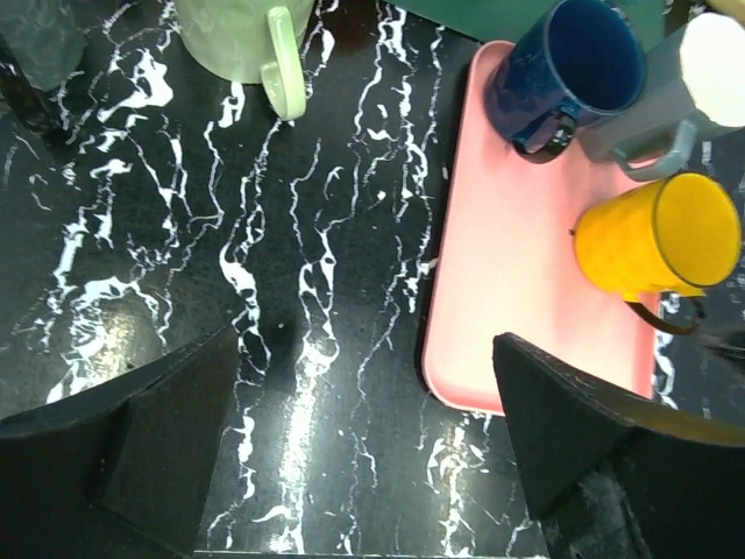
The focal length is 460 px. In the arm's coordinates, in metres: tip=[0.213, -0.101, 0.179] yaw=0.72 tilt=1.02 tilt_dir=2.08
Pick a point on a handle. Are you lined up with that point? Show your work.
Handle: at (283, 82)
Spot straight below the gripper: (290, 340)
Error right in the image ~ -0.017 m
Error up in the image ~ 0.156 m
Image right, in the arm's axes = (cos(yaw), sin(yaw)) = (cos(0.72), sin(0.72)) = (0.752, 0.659)
Image up, in the arm's axes = (-sin(yaw), cos(yaw)) = (-0.659, 0.752)
Move = error right * image right + error up * image up = -0.017 * (0.752, 0.659) + 0.156 * (-0.659, 0.752) = (-0.116, 0.106) m
Target = tip + move = (0.213, -0.101) + (-0.116, 0.106) = (0.097, 0.005) m
Distance to move = sqrt((-0.116)**2 + 0.106**2) = 0.157 m
Lined up (within 0.02 m)? 0.157 >= 0.02, so no
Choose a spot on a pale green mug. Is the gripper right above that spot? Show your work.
Pale green mug: at (245, 41)
Spot straight below the gripper: (290, 340)
Error right in the image ~ -0.040 m
Error up in the image ~ 0.179 m
Image right, in the arm's axes = (cos(yaw), sin(yaw)) = (cos(0.72), sin(0.72)) = (0.752, 0.659)
Image up, in the arm's axes = (-sin(yaw), cos(yaw)) = (-0.659, 0.752)
Move = error right * image right + error up * image up = -0.040 * (0.752, 0.659) + 0.179 * (-0.659, 0.752) = (-0.148, 0.108) m
Target = tip + move = (0.213, -0.101) + (-0.148, 0.108) = (0.065, 0.007) m
Distance to move = sqrt((-0.148)**2 + 0.108**2) = 0.183 m
Lined up (within 0.02 m)? 0.183 >= 0.02, so no
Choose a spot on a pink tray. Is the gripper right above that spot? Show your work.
Pink tray: at (510, 276)
Spot straight below the gripper: (290, 340)
Error right in the image ~ 0.177 m
Error up in the image ~ 0.053 m
Image right, in the arm's axes = (cos(yaw), sin(yaw)) = (cos(0.72), sin(0.72)) = (0.752, 0.659)
Image up, in the arm's axes = (-sin(yaw), cos(yaw)) = (-0.659, 0.752)
Move = error right * image right + error up * image up = 0.177 * (0.752, 0.659) + 0.053 * (-0.659, 0.752) = (0.098, 0.156) m
Target = tip + move = (0.213, -0.101) + (0.098, 0.156) = (0.311, 0.055) m
Distance to move = sqrt(0.098**2 + 0.156**2) = 0.184 m
Lined up (within 0.02 m)? 0.184 >= 0.02, so no
